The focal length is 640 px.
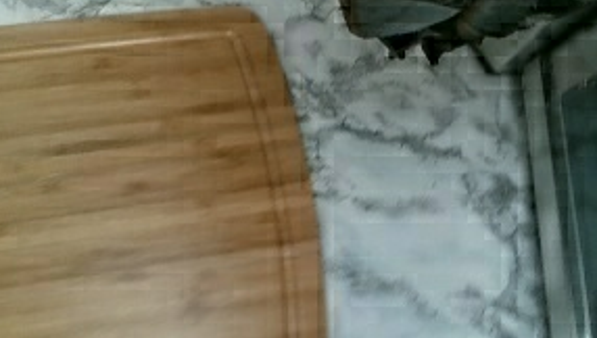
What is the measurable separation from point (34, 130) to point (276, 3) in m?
0.181

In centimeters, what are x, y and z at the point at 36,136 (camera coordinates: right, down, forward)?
(-15.8, -2.0, 39.2)

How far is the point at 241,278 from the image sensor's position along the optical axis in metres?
0.388

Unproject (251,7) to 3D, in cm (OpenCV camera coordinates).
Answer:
(-3.2, -11.2, 44.6)

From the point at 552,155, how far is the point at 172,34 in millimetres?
249

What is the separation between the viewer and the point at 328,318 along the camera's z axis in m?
0.406

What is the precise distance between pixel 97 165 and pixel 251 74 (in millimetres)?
112

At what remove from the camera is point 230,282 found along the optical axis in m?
0.387

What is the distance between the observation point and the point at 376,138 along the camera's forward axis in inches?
17.15

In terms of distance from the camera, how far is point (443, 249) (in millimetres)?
424

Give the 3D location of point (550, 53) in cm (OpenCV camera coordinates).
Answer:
(15.1, -6.9, 38.6)

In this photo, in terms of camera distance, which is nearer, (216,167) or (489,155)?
(216,167)

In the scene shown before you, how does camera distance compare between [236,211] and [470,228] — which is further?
[470,228]

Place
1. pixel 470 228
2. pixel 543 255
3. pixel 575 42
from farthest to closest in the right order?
1. pixel 470 228
2. pixel 543 255
3. pixel 575 42

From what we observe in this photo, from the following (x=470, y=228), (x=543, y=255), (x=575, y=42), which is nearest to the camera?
(x=575, y=42)

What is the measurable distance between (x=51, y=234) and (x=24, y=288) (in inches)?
1.33

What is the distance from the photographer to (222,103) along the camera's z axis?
16.11 inches

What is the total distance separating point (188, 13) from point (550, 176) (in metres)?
0.250

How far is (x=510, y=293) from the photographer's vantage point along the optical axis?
1.386 feet

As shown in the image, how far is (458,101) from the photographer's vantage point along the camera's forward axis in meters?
0.448

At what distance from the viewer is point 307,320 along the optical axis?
1.272 ft

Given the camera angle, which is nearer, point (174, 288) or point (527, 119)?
point (174, 288)

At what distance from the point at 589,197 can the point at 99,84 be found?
1.007ft
